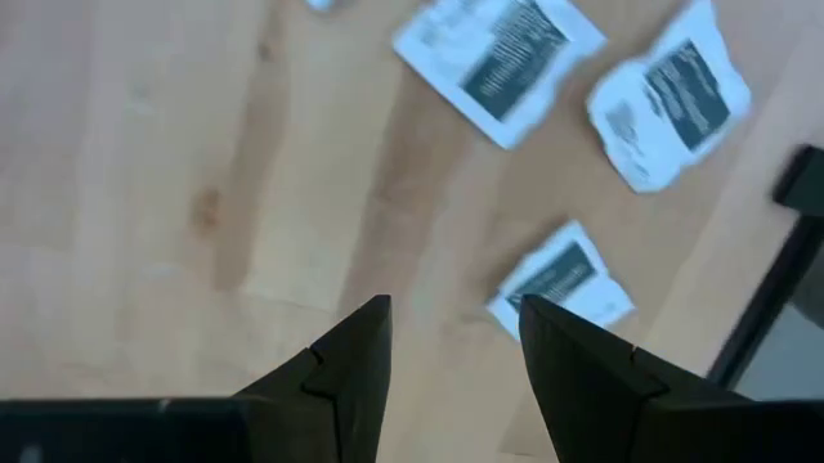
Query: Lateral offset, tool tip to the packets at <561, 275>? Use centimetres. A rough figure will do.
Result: 5 centimetres right, more or less.
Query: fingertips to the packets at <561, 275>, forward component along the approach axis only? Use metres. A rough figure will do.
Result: The packets at <561, 275>: 0.06 metres.
